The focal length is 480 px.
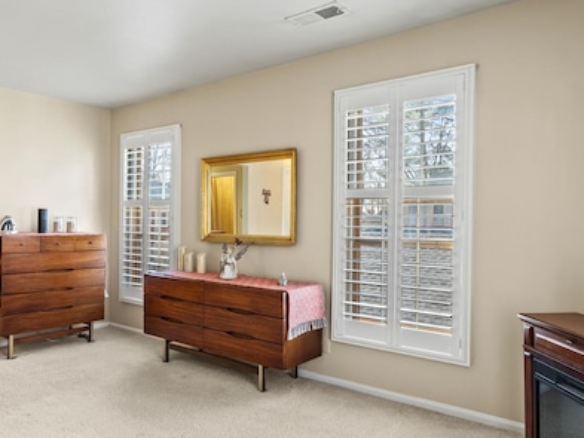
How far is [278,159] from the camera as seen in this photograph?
4.05 m

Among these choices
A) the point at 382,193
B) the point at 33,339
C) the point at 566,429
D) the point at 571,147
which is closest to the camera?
the point at 566,429

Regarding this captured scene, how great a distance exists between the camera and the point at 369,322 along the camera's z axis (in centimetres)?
356

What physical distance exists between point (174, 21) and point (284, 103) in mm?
1196

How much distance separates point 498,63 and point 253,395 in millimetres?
2769

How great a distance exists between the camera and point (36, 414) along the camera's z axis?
298 cm

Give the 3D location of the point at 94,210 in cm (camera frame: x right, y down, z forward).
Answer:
(-233, -10, 550)

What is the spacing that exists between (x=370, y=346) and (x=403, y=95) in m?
1.81

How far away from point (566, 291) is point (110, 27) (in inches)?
131

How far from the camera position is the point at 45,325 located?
4434 mm

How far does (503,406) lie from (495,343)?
0.38 m

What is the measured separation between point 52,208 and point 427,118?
13.0 ft

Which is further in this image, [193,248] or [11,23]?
[193,248]

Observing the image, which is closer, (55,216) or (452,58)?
(452,58)

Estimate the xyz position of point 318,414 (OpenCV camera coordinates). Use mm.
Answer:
(170, 1295, 3157)

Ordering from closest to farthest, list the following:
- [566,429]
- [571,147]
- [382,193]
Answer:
1. [566,429]
2. [571,147]
3. [382,193]

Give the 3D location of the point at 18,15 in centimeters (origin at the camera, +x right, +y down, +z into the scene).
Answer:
(-177, -131, 302)

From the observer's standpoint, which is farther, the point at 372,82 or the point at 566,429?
the point at 372,82

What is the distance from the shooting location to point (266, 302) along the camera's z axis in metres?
3.48

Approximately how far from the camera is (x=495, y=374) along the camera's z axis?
308 cm

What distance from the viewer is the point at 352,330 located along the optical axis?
365 cm

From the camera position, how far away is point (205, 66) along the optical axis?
4138 millimetres

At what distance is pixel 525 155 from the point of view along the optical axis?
3.03m
